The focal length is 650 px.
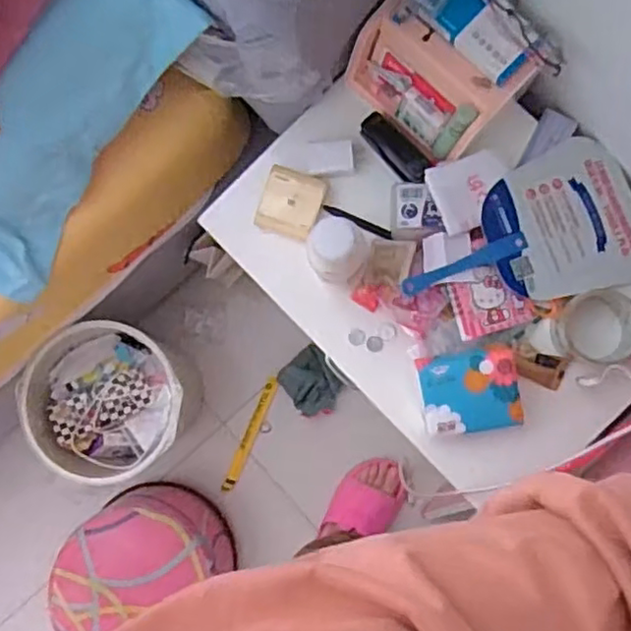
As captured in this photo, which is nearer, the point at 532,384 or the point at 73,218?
the point at 532,384

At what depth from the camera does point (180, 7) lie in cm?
64.1

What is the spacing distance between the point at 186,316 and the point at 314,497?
0.432m

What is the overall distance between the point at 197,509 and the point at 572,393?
74.2 centimetres

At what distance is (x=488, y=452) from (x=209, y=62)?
529mm

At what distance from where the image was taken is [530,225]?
2.441 feet

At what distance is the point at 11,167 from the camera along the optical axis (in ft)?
2.425

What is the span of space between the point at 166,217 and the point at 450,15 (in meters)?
0.506

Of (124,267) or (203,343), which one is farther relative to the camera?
(203,343)

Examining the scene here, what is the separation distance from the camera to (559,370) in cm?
74.9

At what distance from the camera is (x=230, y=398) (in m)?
1.274

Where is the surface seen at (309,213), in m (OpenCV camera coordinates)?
(-0.008, -0.120, 0.769)

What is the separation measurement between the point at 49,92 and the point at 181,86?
173 mm

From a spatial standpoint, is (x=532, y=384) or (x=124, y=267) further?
(x=124, y=267)

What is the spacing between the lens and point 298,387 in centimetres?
125.2

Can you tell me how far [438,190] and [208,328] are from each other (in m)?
0.678

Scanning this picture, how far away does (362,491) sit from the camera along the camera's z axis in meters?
1.233

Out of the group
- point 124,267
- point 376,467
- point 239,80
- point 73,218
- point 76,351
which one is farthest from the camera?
point 376,467

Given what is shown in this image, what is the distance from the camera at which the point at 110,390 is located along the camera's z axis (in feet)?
3.550

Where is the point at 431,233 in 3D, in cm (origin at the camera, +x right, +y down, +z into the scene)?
(13.0, -9.1, 72.9)

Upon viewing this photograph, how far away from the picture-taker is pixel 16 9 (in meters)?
0.610

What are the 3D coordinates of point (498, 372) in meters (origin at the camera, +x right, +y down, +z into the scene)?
(0.197, 0.062, 0.702)

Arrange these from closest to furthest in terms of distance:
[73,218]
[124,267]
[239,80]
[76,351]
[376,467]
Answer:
[239,80], [73,218], [124,267], [76,351], [376,467]
